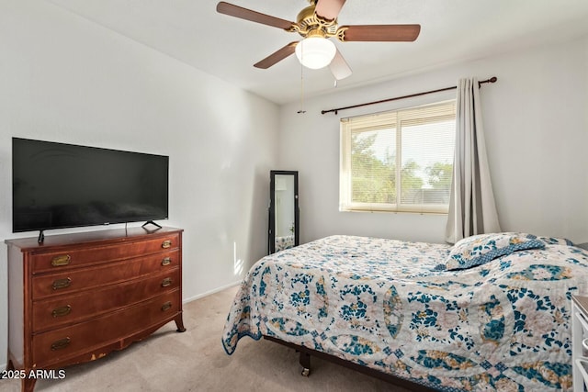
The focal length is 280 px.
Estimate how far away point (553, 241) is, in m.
2.023
